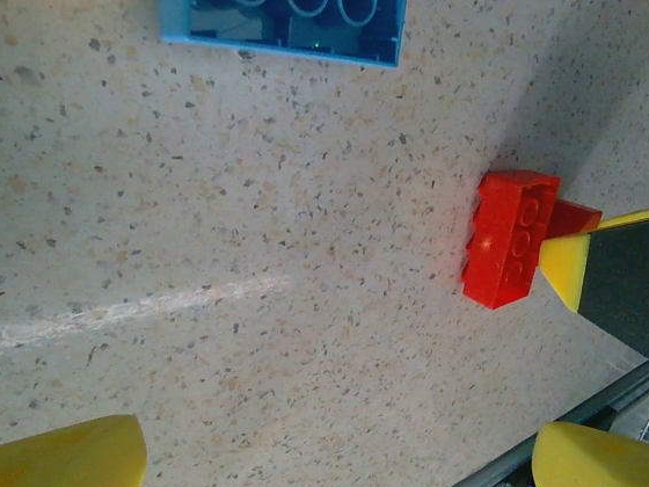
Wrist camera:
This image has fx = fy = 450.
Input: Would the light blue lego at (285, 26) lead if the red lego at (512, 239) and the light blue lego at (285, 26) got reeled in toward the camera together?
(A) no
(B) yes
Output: (B) yes
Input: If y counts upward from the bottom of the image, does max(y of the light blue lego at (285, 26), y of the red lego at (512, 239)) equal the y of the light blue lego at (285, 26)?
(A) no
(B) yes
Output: (B) yes
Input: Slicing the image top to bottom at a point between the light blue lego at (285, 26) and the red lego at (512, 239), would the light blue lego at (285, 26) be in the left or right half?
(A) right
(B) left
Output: (B) left
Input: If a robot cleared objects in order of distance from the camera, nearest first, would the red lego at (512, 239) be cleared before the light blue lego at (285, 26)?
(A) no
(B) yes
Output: (A) no
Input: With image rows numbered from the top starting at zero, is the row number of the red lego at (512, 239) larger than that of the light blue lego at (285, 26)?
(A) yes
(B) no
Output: (A) yes
